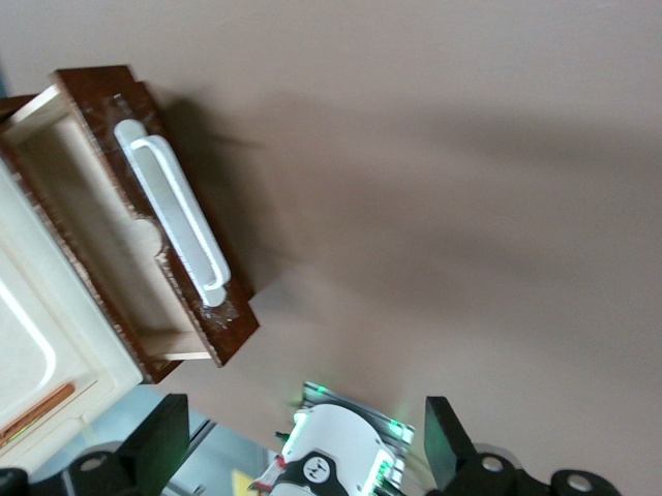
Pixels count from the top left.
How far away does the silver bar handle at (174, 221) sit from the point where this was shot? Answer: Roughly 0.418 m.
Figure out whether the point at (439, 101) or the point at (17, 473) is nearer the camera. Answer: The point at (17, 473).
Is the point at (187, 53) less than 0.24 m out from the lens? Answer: Nope.
